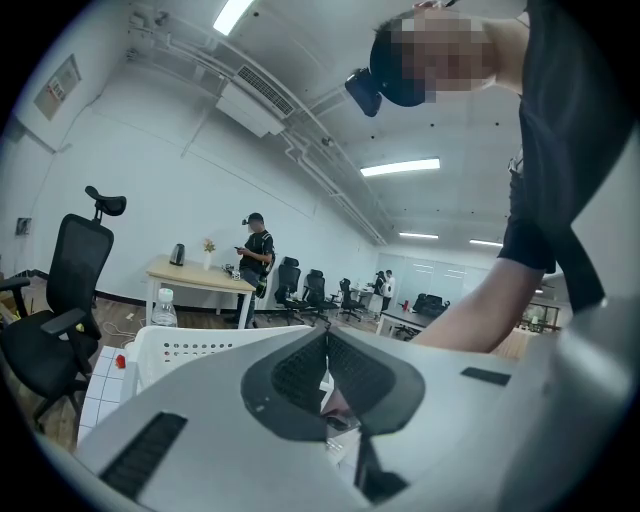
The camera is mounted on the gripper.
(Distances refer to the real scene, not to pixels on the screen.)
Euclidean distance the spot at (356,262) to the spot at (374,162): 3.2 m.
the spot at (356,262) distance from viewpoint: 5.2 m.
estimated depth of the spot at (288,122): 1.8 m.
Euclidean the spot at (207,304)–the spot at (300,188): 2.7 m.
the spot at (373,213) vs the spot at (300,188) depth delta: 2.0 m.
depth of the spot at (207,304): 1.9 m.
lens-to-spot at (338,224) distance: 4.1 m.
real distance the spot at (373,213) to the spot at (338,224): 1.7 m.
